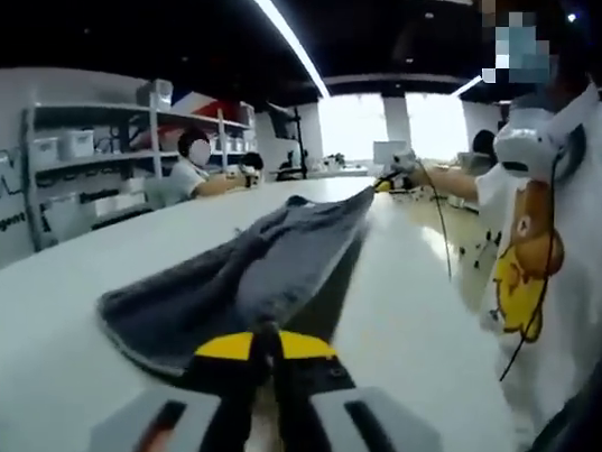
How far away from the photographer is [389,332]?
19.2cm

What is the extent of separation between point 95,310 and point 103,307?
50mm

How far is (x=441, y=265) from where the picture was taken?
300 mm

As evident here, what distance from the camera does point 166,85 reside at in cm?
231.4

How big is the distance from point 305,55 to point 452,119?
441.8cm

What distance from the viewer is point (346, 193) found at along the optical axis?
1.06 metres

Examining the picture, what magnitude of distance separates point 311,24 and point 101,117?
318.6 centimetres

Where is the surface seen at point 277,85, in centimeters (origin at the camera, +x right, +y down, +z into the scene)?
(-49.6, -338.3, 497.8)

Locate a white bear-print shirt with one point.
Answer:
(534, 258)

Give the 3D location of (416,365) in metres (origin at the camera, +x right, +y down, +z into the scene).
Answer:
(0.095, 0.109, 0.148)

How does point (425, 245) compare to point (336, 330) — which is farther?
point (425, 245)

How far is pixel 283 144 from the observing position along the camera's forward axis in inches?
237.44

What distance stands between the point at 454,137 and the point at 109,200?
723.8 centimetres

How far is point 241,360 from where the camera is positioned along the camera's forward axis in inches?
3.30

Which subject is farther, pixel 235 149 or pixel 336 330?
pixel 235 149

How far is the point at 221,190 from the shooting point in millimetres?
1562

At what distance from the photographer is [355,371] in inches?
6.04

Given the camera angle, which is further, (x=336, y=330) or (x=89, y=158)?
(x=89, y=158)
